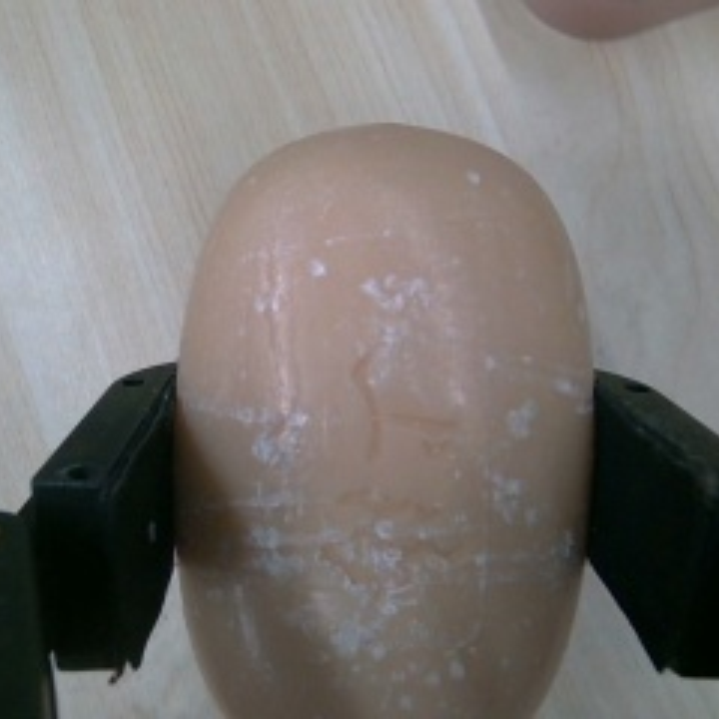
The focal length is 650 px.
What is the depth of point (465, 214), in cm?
7.5
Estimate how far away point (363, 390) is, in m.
0.072
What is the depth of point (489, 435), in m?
0.072
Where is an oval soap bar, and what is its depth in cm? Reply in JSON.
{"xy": [384, 426], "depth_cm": 7.2}
